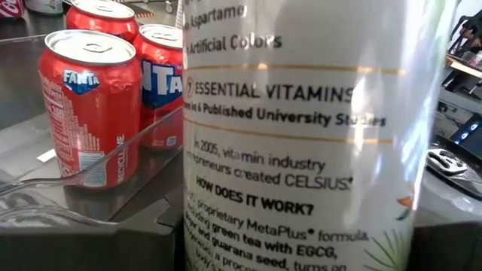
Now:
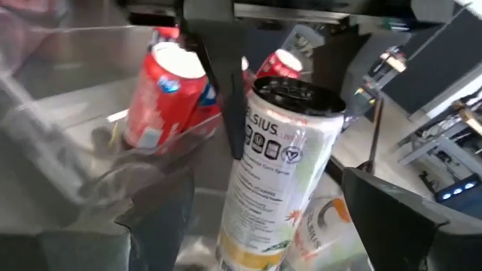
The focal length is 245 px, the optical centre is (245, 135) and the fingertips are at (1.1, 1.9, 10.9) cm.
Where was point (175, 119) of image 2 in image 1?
[116, 131]
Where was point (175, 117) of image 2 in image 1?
[115, 129]
